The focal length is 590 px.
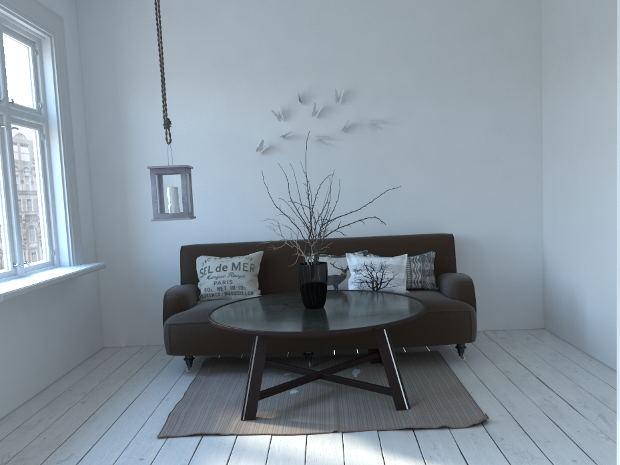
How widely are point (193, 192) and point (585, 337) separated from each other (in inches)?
124

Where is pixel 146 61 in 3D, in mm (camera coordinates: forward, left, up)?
(4766, 1300, 1363)

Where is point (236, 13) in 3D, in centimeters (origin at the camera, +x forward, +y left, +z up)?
(473, 58, 173)

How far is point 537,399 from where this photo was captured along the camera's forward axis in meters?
3.22

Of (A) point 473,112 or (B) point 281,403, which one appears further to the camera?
(A) point 473,112

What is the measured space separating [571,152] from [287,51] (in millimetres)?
2274

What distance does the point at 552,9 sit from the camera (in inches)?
176

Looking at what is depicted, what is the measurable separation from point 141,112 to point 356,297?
2364mm

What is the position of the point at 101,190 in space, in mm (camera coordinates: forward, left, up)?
(4835, 1690, 340)

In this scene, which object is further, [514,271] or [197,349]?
[514,271]

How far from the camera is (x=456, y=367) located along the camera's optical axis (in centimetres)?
387

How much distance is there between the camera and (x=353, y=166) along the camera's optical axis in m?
4.79

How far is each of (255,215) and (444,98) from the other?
5.82 ft

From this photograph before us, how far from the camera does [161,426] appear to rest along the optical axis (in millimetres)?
3090

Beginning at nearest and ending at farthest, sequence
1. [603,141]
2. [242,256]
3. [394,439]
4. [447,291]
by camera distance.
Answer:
[394,439]
[603,141]
[447,291]
[242,256]

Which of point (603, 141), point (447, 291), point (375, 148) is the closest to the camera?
point (603, 141)

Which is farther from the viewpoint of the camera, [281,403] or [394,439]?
[281,403]

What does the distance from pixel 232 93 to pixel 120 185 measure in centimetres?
117

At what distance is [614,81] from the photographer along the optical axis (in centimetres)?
357

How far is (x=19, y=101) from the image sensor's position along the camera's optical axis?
3922 mm

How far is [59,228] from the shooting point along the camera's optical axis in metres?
4.23

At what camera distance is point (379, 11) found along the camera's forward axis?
471cm

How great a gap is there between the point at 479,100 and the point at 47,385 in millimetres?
3811
